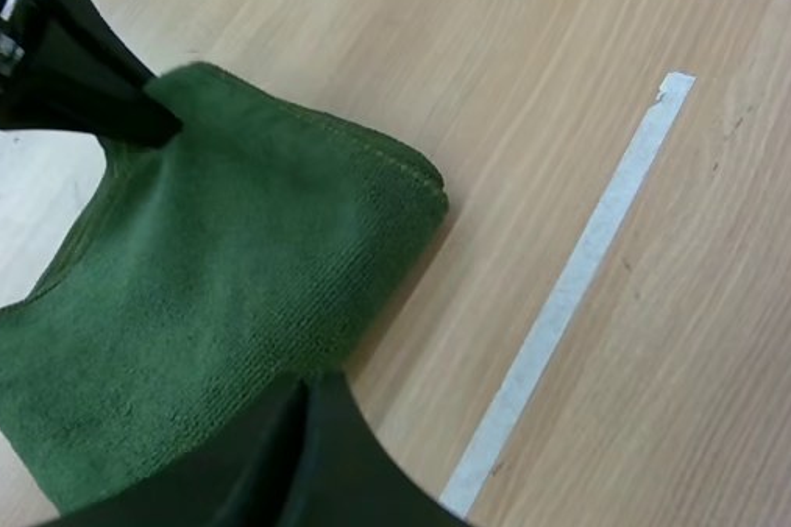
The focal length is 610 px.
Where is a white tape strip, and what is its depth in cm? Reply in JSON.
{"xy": [487, 445], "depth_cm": 23.6}
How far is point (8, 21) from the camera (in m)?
0.24
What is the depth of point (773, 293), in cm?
22.8
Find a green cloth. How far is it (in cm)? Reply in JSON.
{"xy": [230, 259], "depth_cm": 26.5}
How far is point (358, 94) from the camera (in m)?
0.32
